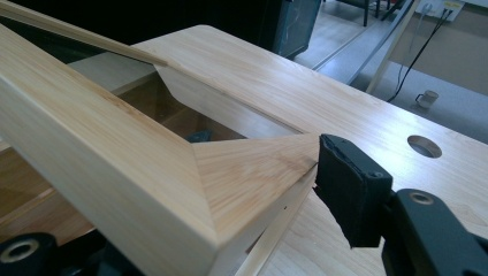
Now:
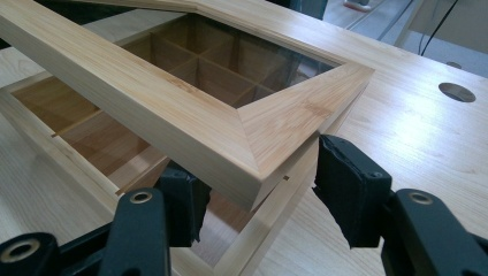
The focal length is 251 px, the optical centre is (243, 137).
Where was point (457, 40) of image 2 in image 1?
[433, 73]
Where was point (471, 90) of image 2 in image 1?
[437, 143]
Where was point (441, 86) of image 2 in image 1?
[409, 139]
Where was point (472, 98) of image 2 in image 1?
[439, 152]
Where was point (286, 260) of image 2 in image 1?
out of view
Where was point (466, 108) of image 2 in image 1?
[432, 165]
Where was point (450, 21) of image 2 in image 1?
[426, 55]
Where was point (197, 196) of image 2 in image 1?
on the gripper
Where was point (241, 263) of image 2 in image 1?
out of view
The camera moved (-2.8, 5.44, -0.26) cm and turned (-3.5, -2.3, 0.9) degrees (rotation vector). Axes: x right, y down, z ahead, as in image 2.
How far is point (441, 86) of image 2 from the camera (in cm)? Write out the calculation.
Same point in image 1: (409, 139)
Lens distortion: small
Without the rotation = (409, 139) rotated by (3.5, 2.3, -0.9) degrees = (424, 121)
Parallax in y = 121 - 86 = 35 px
Pixels from centre = 121 - 137 = -16 px
Depth = (focal length * move down - pixels from centre * move ahead) / parallax = (251 * 5.44 - (-16) * (-0.26)) / 35 = (1365.44 - 4.16) / 35 = 1361.28 / 35 = 38.9 cm
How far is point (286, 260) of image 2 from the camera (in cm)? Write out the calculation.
Same point in image 1: out of view, so can't triangulate
Estimated depth: about 19.4 cm
